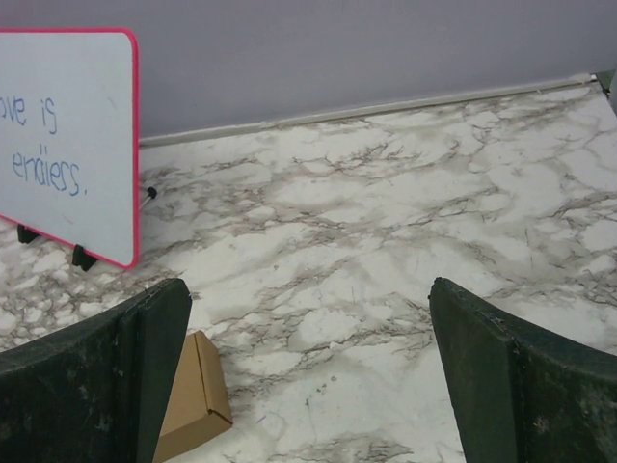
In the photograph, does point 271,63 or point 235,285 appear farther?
point 271,63

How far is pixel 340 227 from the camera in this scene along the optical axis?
554 millimetres

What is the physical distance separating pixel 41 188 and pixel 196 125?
0.274 m

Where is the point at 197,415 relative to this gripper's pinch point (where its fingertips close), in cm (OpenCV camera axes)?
(-10.4, 15.2, 24.2)

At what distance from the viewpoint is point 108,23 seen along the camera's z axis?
642 millimetres

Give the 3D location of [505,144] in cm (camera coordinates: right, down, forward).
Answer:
(27.4, -12.1, 57.0)

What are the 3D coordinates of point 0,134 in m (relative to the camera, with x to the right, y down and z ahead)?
(-0.493, -0.155, 0.681)

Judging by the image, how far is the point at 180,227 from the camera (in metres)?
0.632

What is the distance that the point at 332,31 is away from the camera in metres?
0.617

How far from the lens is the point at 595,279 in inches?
16.64

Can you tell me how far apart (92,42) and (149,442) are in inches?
21.47

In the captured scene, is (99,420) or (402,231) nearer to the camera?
(99,420)

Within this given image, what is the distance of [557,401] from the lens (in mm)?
66

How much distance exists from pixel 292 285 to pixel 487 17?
0.461 metres

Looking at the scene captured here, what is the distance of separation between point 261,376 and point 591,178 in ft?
1.507

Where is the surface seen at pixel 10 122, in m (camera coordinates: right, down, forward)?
(-0.463, -0.168, 0.661)

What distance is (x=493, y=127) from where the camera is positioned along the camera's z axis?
596 mm

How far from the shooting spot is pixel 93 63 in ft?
1.728

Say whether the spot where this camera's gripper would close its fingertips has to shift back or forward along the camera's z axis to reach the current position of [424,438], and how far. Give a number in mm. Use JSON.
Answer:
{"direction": "forward", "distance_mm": 226}

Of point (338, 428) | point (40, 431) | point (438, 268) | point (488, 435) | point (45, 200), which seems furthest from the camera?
point (45, 200)

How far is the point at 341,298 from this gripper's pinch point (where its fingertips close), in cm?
34.5

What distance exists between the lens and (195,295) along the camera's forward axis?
0.545 m

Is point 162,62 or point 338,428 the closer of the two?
point 338,428

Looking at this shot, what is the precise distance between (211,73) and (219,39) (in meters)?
0.066

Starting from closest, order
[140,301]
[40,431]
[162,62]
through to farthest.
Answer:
[40,431]
[140,301]
[162,62]

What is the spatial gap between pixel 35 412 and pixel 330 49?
0.653 metres

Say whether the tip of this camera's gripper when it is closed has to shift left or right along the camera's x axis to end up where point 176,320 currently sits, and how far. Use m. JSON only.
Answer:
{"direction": "left", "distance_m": 0.043}
